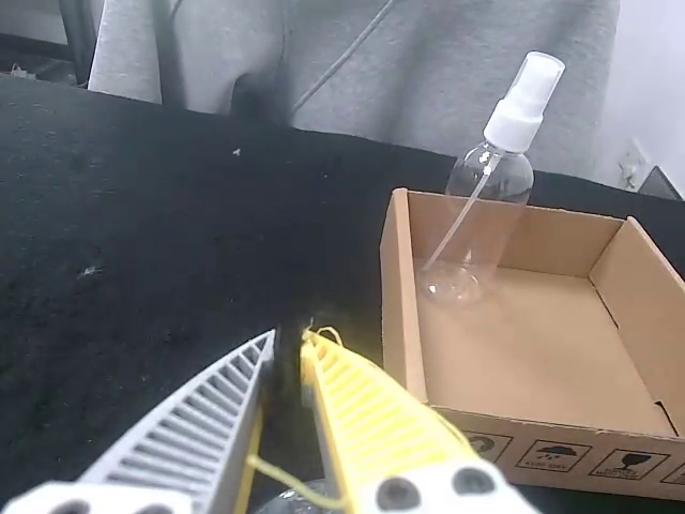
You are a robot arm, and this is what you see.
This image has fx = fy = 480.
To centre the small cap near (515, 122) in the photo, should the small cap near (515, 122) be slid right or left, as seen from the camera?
left
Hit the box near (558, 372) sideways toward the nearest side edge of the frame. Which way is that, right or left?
right
